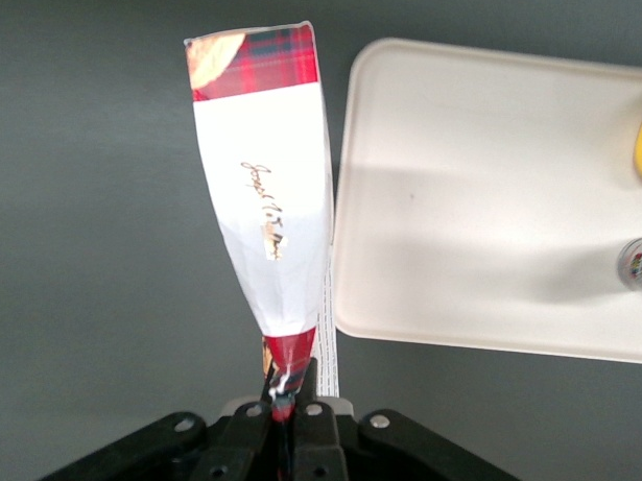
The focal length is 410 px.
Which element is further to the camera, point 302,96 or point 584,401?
point 584,401

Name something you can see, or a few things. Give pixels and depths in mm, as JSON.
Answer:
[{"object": "cookie box", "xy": [265, 196], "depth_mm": 128}, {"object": "cream tray", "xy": [484, 196], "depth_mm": 373}]

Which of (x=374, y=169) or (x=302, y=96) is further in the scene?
(x=374, y=169)

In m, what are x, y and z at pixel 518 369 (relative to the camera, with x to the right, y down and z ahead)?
(0.198, 0.130, 0.403)

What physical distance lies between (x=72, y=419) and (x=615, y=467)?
561mm

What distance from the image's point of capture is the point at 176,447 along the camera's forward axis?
0.329 feet

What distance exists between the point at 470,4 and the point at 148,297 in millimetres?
391

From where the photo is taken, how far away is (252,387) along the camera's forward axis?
0.400 metres

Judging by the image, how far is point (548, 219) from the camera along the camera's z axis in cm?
37.8

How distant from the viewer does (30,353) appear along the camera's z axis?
0.390 m

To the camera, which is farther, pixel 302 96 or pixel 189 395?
pixel 189 395

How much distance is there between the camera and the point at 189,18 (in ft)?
1.133

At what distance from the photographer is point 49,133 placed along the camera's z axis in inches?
14.08

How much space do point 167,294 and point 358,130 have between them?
9.22 inches

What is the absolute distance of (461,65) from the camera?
0.354 meters

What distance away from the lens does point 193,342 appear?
0.391m

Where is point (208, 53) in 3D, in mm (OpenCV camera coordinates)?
(-34, -56, 122)

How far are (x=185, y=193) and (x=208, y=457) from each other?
0.310 metres
